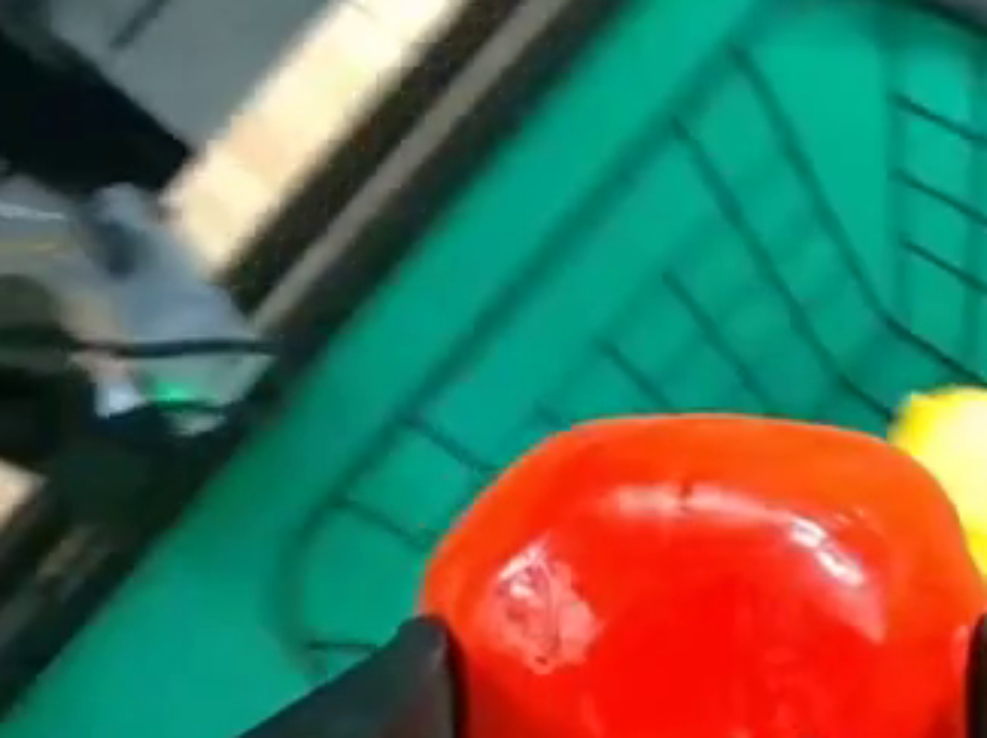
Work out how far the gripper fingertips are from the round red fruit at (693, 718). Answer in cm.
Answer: Approx. 1.4 centimetres
